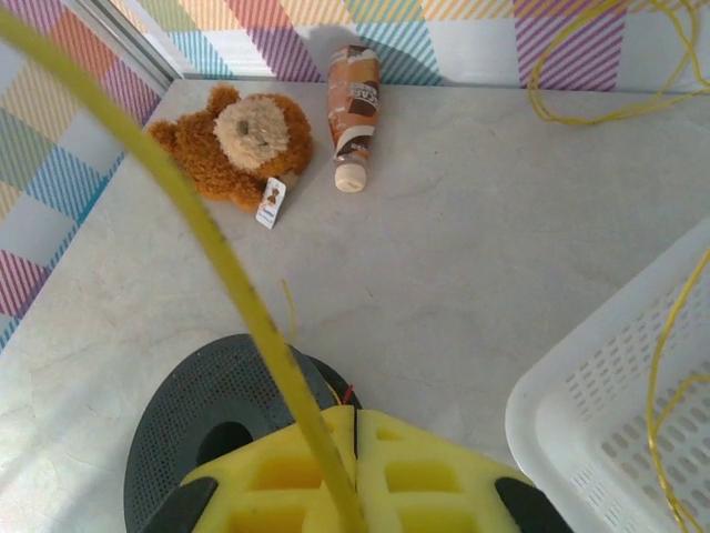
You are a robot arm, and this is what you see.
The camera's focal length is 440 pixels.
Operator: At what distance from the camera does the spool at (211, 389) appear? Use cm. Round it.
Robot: 36 cm
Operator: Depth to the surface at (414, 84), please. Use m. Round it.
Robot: 0.52 m
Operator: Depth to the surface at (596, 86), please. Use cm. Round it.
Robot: 41 cm
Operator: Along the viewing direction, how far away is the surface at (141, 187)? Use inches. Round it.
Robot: 26 in
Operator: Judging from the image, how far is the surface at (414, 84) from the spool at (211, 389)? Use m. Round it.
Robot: 0.40 m
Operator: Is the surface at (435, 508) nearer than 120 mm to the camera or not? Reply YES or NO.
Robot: YES
